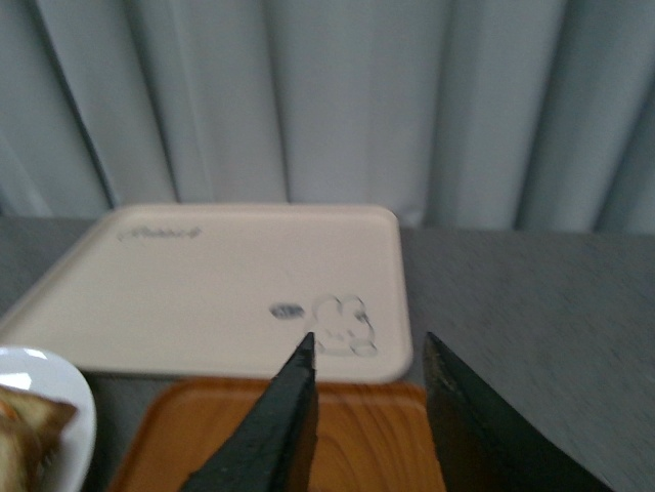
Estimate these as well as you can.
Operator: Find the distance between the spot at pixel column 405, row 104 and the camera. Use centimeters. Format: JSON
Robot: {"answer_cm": 44.3}
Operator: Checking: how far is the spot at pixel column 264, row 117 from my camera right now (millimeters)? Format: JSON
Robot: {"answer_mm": 466}
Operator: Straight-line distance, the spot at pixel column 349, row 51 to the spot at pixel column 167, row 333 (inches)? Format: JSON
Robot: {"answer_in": 13.2}
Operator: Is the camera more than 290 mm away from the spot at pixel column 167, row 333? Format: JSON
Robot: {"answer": true}
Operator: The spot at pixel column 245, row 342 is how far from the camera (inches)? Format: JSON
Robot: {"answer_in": 14.7}
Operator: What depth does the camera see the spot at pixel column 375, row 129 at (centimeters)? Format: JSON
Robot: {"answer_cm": 46.6}
